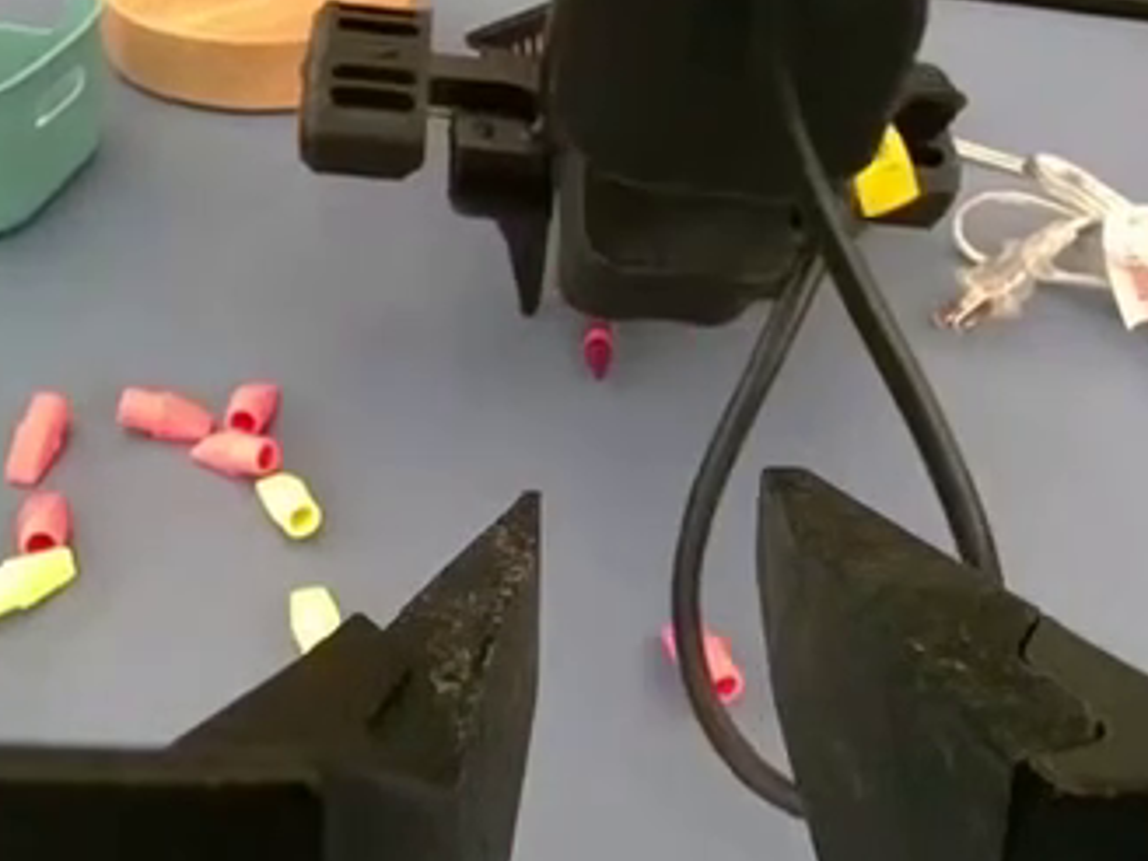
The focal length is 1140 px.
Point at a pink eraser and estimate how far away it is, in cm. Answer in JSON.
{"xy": [36, 442], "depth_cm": 30.6}
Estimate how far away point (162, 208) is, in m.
0.41
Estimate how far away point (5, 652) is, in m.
0.26
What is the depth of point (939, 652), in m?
0.07
